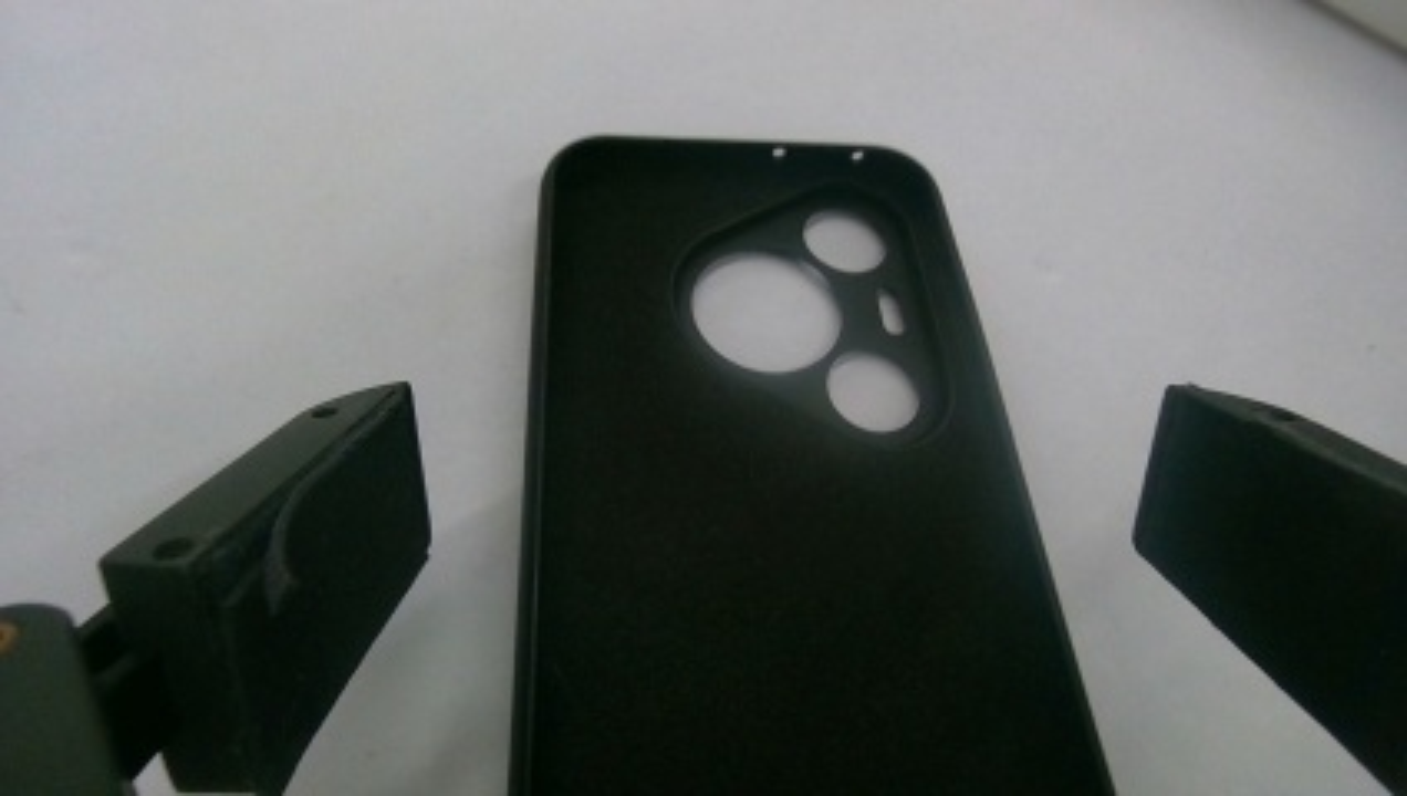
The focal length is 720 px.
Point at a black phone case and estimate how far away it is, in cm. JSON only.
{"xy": [794, 638], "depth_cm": 10.7}
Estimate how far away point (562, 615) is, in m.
0.105
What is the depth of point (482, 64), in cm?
16.7
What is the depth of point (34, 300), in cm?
12.3
